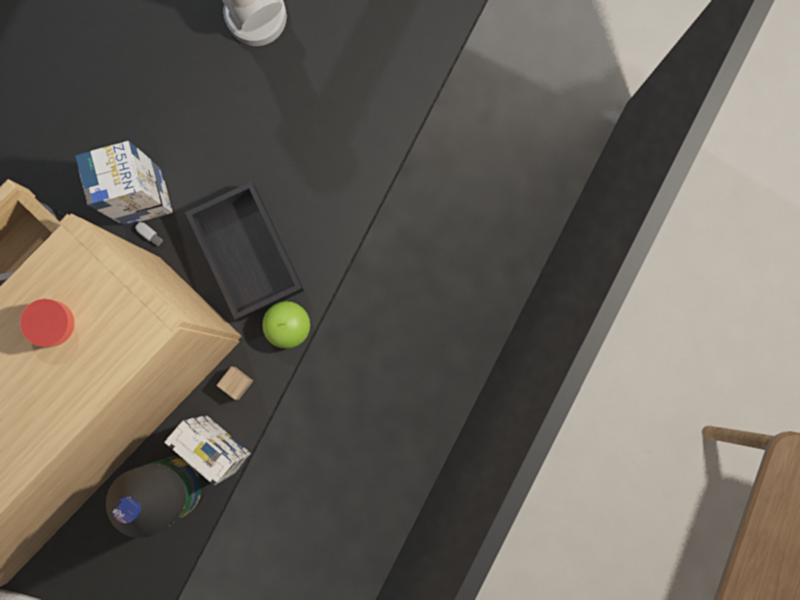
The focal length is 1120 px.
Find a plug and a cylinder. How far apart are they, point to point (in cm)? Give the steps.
Plug: pixel (148, 233), depth ≈ 168.3 cm
Cylinder: pixel (47, 322), depth ≈ 120.4 cm
Difference in the image plane ≈ 12.4 cm
Depth difference = 168.3 - 120.4 = 47.9 cm
Distance = sqrt(difference in the image plane^2 + depth difference^2) = sqrt(12.4^2 + 47.9^2) = 49.5 cm
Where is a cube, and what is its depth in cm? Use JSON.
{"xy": [235, 383], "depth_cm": 164.5}
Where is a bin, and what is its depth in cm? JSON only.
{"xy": [244, 251], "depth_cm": 169.0}
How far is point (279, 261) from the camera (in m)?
1.69
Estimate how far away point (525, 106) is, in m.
2.37
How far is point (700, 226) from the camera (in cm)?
235.1
